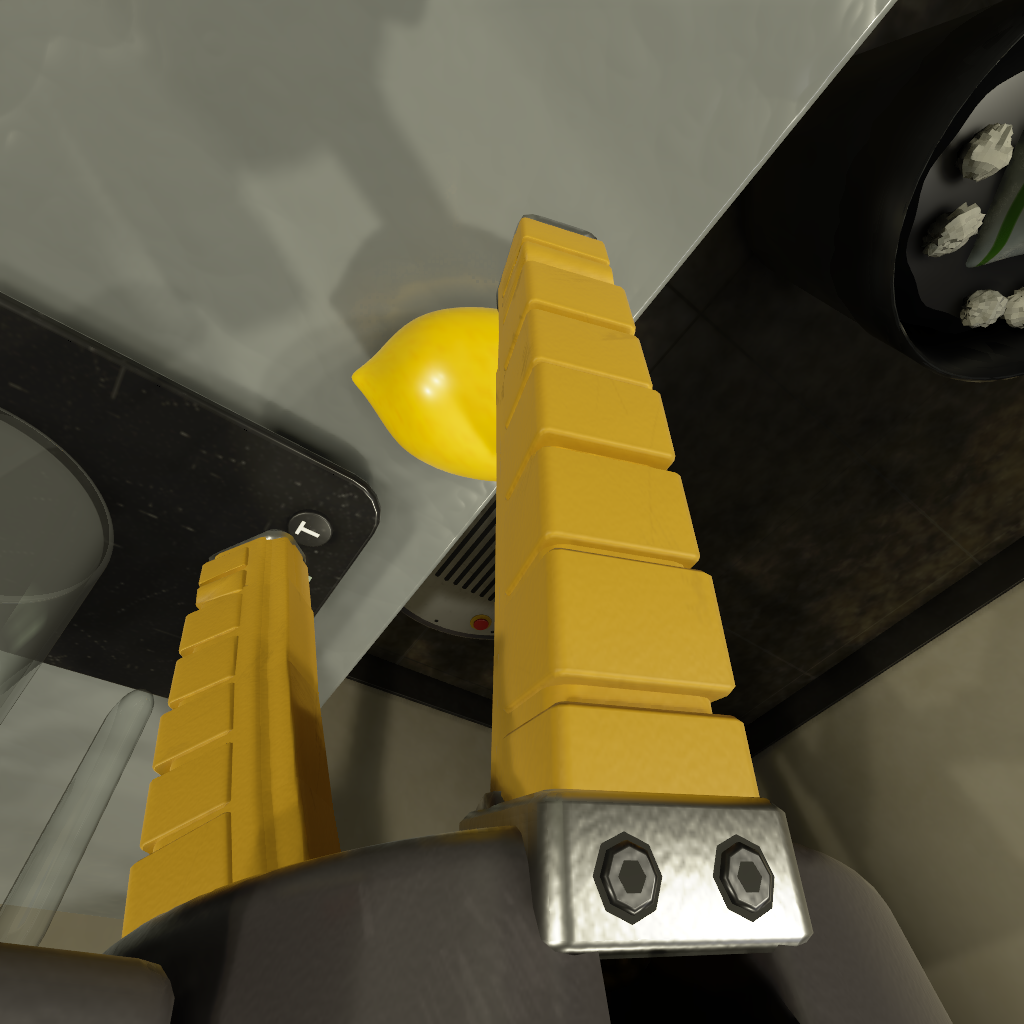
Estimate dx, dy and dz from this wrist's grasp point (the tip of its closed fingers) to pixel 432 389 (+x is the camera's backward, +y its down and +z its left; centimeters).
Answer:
(-1.9, -3.5, 1.3)

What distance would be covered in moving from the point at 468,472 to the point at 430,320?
49mm

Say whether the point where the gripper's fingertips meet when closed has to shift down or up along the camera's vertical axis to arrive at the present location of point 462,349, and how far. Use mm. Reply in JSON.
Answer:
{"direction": "up", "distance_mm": 46}

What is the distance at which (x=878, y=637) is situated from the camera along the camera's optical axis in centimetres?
173.4

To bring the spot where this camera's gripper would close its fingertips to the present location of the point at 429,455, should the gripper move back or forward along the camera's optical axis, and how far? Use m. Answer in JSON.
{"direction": "forward", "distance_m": 0.033}

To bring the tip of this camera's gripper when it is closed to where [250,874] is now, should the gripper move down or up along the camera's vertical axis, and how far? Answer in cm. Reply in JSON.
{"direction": "down", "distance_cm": 5.2}

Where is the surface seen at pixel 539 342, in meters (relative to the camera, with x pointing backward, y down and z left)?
(-0.068, -0.022, -0.004)

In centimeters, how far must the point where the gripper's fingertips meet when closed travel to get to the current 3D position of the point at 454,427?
3.3

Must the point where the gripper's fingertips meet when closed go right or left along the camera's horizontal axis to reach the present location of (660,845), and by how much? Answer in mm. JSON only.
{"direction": "right", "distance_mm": 21}

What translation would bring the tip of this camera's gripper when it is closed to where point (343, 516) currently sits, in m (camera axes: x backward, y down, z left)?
(-0.081, 0.004, 0.059)

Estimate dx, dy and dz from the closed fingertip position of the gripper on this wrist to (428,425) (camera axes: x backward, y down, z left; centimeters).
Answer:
(-2.3, -2.5, 1.5)

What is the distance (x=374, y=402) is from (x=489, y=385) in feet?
0.135

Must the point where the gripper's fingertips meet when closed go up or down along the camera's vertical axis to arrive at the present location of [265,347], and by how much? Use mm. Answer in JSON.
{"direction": "up", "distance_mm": 59}

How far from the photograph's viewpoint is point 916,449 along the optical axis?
1.332m

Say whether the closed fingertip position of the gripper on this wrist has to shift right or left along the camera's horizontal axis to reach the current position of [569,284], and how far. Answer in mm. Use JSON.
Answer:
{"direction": "right", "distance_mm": 19}

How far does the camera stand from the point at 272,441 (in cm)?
20.0

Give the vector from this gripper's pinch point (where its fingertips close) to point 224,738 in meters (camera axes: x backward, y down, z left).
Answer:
(0.049, 0.041, 0.039)

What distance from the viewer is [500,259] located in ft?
0.619

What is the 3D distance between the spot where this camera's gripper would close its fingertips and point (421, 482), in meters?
0.101

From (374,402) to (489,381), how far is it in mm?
41
